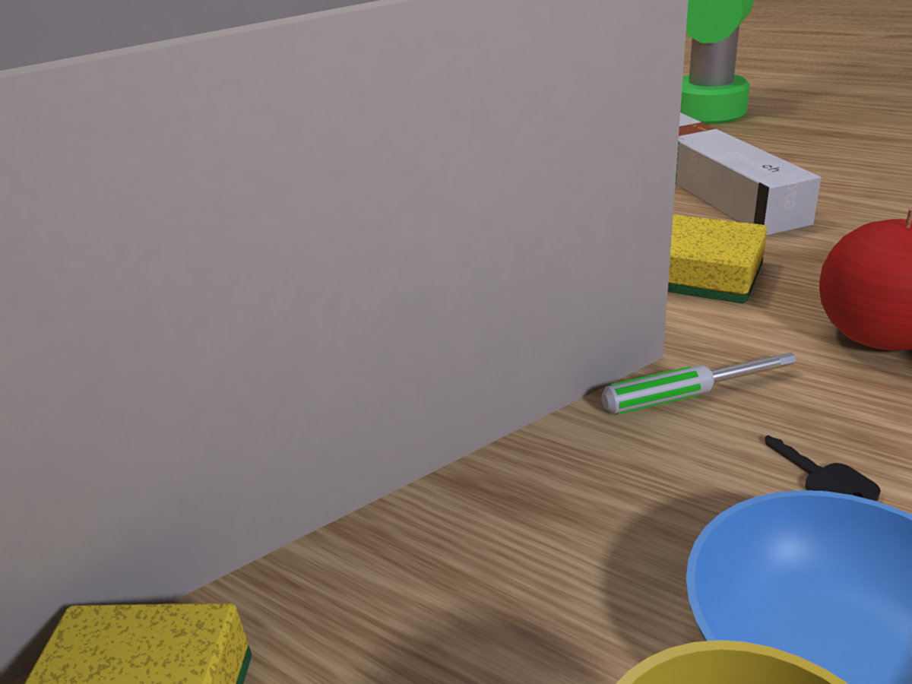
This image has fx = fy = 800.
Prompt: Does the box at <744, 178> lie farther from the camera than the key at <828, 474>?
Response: Yes

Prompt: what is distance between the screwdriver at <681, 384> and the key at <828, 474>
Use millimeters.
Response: Taking depth into account, the screwdriver at <681, 384> and the key at <828, 474> are 86 mm apart.

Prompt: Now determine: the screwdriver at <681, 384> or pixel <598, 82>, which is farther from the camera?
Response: Comparing pixel <598, 82> and the screwdriver at <681, 384>, the more distant object is the screwdriver at <681, 384>.

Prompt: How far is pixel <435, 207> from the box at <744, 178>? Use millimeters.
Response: From pixel <435, 207> to the box at <744, 178> it is 356 mm.

